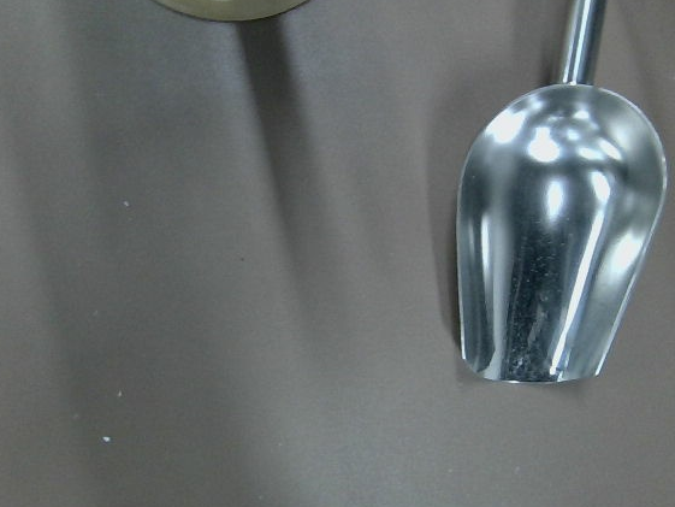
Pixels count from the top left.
Prompt: In this picture, how far from the camera is pixel (558, 124) (centimeters)? Number only.
Response: 25.4

Prompt: Along the viewing direction, how far away is pixel (501, 410) (centimeters)? Number only.
Response: 29.6

Prompt: What distance is pixel (353, 408) from the camera at (centimeters)? Number only.
Response: 29.4

Prompt: Give me the range from the camera to pixel (581, 18). I need it in centimeters. Number only.
Response: 28.0

Prompt: How far into the scene is pixel (101, 466), counting from the camera (centimeters)? Number only.
Response: 29.2

Prompt: How far from pixel (353, 408) is pixel (558, 124) (centimeters)? Number only.
Response: 17.3

Prompt: Compared with pixel (468, 89), is pixel (511, 243) farther from the camera? (yes/no)
Response: No

